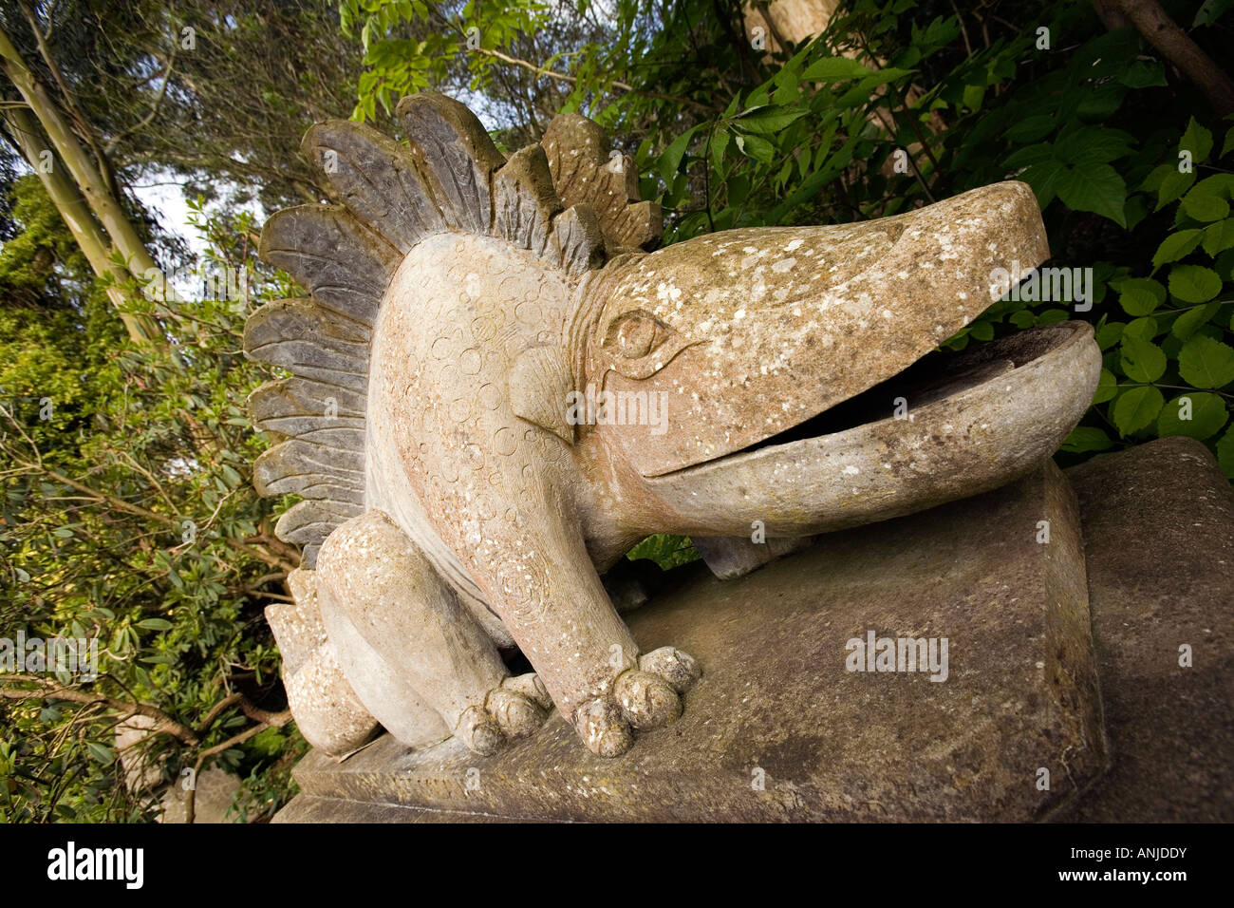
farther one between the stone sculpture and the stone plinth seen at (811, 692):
stone sculpture
